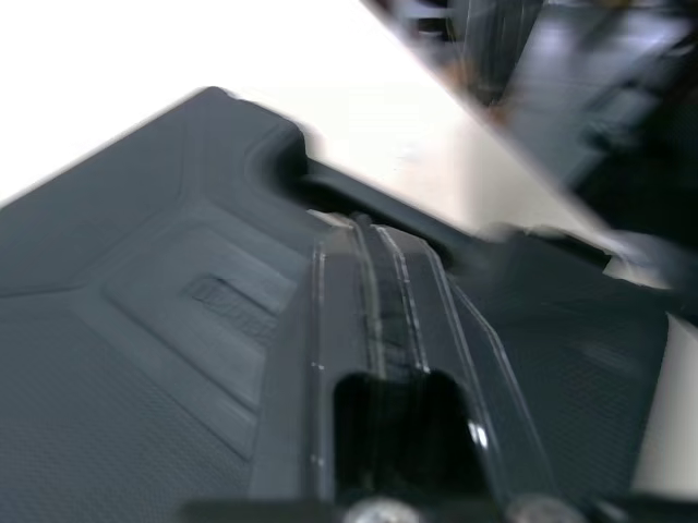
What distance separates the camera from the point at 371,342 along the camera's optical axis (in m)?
0.06

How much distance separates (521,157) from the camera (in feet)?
0.97

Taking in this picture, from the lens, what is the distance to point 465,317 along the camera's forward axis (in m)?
0.06

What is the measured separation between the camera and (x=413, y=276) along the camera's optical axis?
0.226ft

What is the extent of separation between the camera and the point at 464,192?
26.7cm

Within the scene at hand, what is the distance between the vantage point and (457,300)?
6.6 centimetres

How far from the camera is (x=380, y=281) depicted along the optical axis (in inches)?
2.65

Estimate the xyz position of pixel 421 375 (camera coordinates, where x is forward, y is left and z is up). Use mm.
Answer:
(57, -10, -16)

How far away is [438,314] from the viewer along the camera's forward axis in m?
0.06

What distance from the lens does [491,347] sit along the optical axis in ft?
0.20
